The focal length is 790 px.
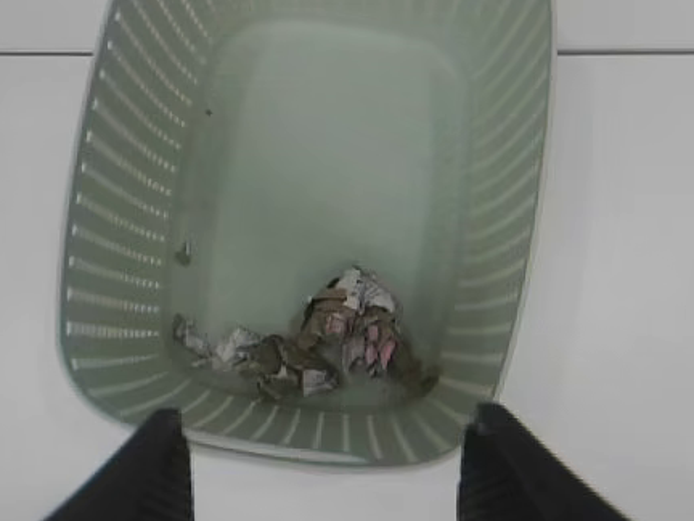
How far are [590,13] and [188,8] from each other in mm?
184

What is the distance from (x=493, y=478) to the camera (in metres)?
0.100

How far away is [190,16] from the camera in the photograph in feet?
1.127

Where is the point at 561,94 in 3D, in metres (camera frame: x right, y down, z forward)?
(0.098, -0.076, 0.366)

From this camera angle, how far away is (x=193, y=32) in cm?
35.0

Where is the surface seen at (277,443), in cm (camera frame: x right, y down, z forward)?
(-2.3, 6.0, 25.8)

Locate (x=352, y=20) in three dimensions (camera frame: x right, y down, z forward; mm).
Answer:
(3, -112, 368)

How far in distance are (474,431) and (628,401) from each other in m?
0.258

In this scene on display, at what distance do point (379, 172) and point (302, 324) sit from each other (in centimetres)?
7.8

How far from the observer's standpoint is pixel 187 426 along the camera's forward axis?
265 millimetres

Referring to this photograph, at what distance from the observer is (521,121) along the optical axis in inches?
11.82

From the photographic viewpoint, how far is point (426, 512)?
1.106ft

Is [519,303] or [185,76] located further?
[185,76]

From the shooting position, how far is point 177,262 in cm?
35.2

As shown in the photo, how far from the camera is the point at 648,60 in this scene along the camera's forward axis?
1.204ft

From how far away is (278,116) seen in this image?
14.35 inches

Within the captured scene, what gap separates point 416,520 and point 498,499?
0.827 feet

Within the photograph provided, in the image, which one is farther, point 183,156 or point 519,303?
point 183,156

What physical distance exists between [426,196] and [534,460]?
26.3cm

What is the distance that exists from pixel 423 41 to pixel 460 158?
5.9 cm

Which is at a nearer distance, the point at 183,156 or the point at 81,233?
the point at 81,233
